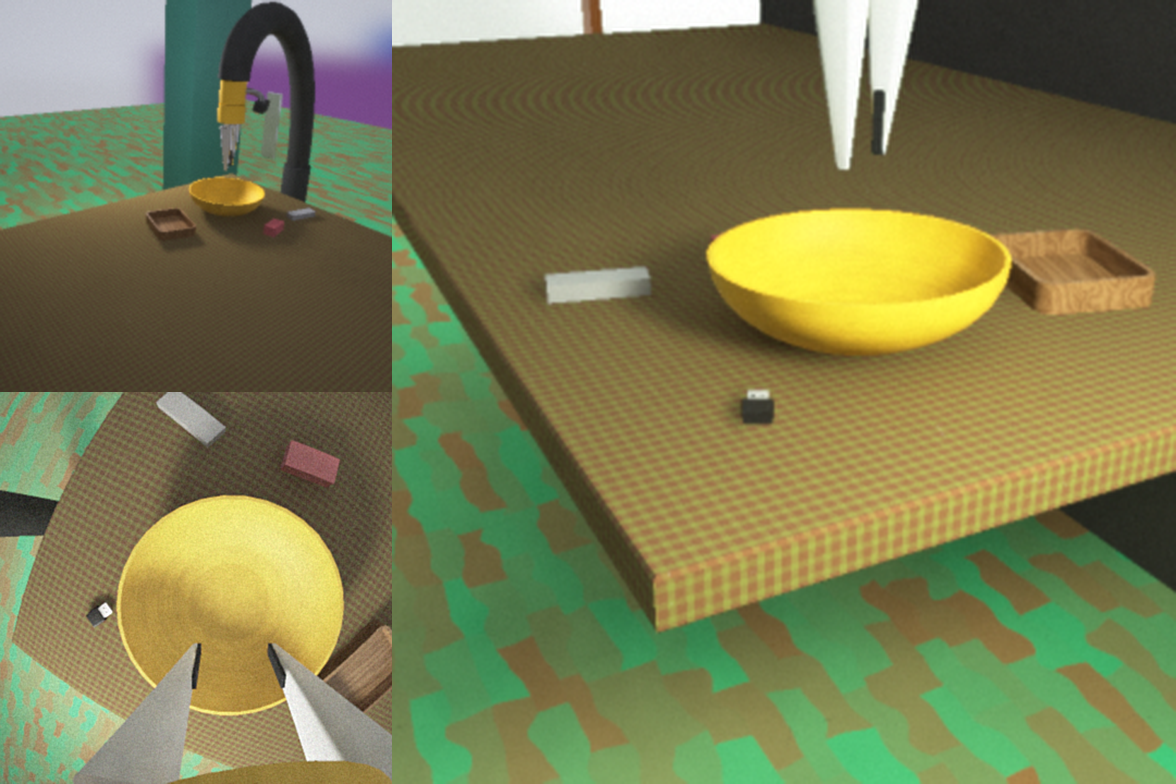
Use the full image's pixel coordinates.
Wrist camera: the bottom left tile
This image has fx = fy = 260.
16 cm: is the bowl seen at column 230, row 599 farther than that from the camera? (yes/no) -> yes
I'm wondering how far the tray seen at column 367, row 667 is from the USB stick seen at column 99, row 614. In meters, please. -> 0.311 m
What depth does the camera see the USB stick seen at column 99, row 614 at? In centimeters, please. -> 26.6 cm
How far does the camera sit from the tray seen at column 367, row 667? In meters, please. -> 0.258 m
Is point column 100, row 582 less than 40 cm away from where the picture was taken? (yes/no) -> yes
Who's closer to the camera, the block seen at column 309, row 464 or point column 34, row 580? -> the block seen at column 309, row 464
